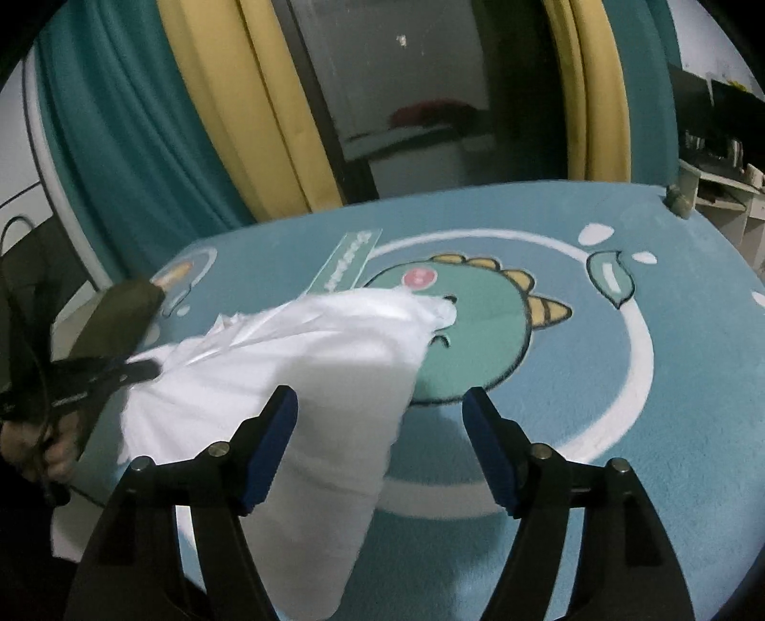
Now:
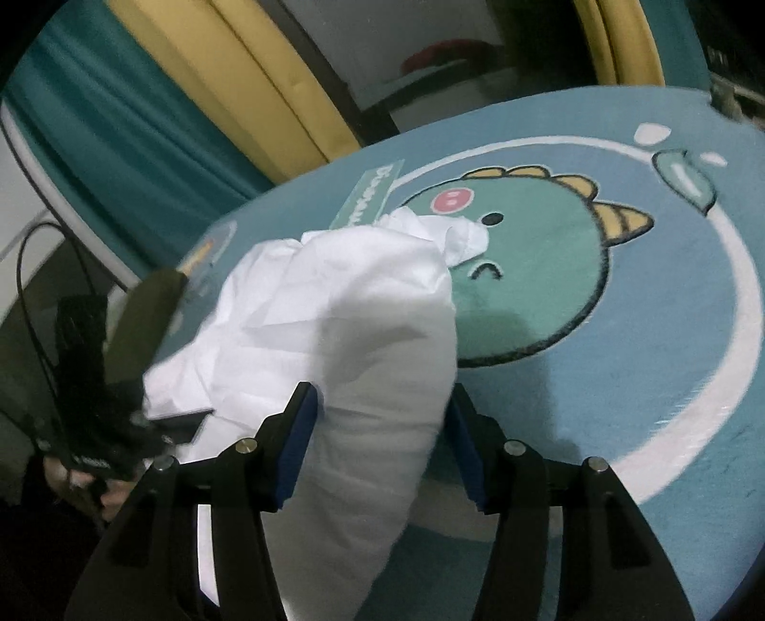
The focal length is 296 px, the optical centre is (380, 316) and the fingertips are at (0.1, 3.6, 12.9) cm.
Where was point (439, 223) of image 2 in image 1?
[409, 297]
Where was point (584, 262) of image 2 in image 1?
[511, 340]
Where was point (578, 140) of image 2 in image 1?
[529, 237]
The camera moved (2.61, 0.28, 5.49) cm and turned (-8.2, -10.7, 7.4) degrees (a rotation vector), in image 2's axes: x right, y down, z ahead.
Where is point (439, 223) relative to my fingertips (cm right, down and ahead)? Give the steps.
In image 1: (409, 297)
Lens distortion: too large to triangulate
Estimated depth ~ 15.6 cm
Right of the camera ~ 3.3 cm
Down from the camera ~ -5.2 cm
Offset = (right, down, depth) - fingertips = (3.3, -5.2, 15.6) - (0.1, 3.6, 12.9) = (3.2, -8.8, 2.7) cm
Would the fingertips close on that exact spot? no
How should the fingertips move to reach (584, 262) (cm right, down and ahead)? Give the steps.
In image 1: (511, 340)
Lens distortion: too large to triangulate
Estimated depth ~ 11.6 cm
Right of the camera ~ 9.8 cm
Down from the camera ~ -2.6 cm
Offset = (right, down, depth) - fingertips = (9.8, -2.6, 11.6) - (0.1, 3.6, 12.9) = (9.7, -6.2, -1.3) cm
Would the fingertips close on that exact spot? no
